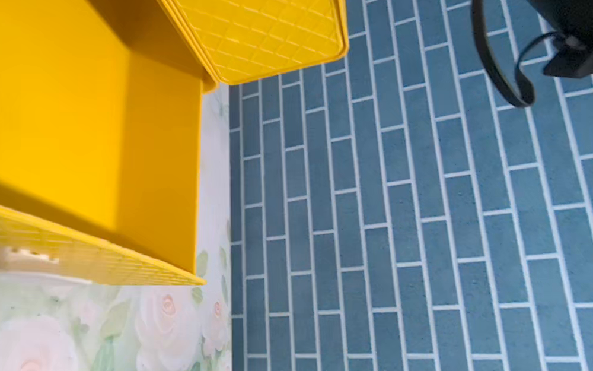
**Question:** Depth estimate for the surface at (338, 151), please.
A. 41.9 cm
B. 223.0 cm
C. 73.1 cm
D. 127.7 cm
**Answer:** C

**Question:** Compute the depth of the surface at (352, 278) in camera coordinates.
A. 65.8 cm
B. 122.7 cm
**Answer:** A

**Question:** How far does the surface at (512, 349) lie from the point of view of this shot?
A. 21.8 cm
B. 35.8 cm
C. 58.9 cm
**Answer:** C

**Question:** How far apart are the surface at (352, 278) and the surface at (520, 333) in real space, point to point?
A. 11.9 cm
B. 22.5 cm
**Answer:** B

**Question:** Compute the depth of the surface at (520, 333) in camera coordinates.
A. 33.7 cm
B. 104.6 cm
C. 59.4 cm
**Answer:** C

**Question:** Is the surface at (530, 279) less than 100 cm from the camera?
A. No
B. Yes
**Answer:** B

